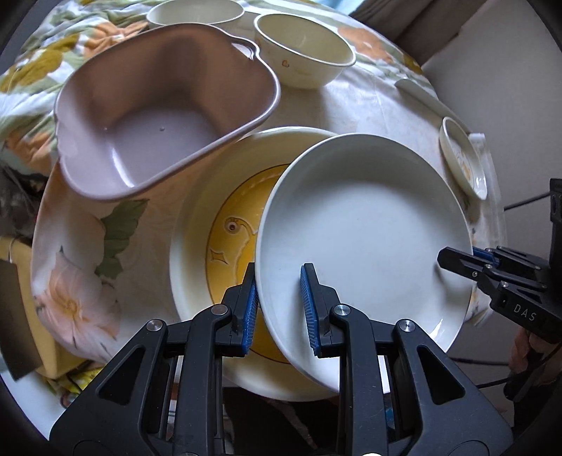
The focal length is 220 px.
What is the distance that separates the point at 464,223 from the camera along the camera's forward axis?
0.462ft

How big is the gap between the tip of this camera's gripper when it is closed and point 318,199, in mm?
53

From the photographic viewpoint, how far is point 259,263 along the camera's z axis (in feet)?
0.333

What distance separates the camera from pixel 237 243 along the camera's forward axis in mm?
145

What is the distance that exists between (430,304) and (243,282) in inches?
6.10

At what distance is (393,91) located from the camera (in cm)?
28.2

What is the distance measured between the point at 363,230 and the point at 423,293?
0.264 ft

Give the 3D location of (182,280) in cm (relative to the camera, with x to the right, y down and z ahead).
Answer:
(-5.2, 3.5, 10.3)

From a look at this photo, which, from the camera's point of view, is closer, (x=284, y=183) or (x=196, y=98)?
(x=284, y=183)

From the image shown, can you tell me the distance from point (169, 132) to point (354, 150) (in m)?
0.148

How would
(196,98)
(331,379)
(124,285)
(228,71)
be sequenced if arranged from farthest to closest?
(196,98) > (228,71) > (124,285) > (331,379)

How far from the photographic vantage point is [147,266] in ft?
0.414

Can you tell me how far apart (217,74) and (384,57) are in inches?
38.33

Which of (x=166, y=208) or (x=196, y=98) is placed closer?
(x=166, y=208)

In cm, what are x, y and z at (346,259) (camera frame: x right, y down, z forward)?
(4.3, 2.9, 13.8)

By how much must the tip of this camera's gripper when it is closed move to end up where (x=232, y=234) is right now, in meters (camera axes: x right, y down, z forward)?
(-0.033, -0.021, 0.015)

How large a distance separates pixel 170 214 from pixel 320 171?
108mm

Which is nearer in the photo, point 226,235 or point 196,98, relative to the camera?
point 226,235

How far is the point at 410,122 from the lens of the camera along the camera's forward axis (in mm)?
278

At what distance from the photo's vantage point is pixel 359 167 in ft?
0.495

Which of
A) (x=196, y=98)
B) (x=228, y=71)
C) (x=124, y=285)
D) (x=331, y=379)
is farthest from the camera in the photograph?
(x=196, y=98)

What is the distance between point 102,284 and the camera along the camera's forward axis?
0.111m

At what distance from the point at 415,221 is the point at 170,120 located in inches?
9.01

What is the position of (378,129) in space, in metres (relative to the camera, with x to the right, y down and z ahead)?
(0.122, -0.107, 0.239)

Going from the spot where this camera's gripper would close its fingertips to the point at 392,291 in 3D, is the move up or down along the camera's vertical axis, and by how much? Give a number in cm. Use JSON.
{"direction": "down", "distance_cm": 2.2}

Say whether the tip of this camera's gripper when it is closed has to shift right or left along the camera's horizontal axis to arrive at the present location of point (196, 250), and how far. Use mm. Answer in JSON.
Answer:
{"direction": "left", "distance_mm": 52}

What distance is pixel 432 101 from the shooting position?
0.966ft
